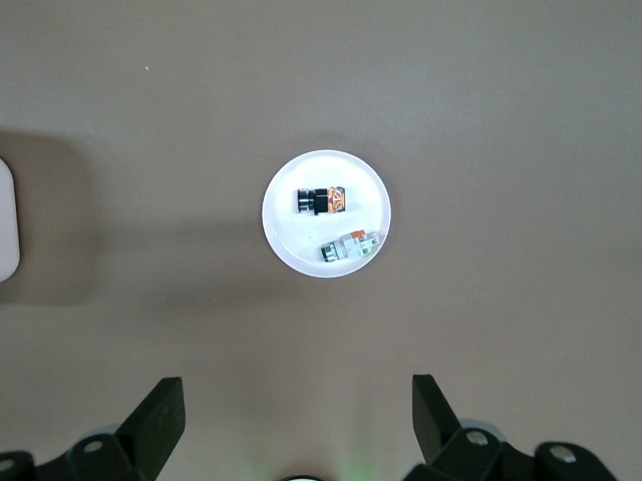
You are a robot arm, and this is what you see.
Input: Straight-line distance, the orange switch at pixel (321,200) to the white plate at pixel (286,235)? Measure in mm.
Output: 78
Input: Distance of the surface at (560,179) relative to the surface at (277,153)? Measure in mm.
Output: 414
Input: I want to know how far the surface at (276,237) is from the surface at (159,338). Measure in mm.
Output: 252
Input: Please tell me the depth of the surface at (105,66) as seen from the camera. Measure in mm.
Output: 528
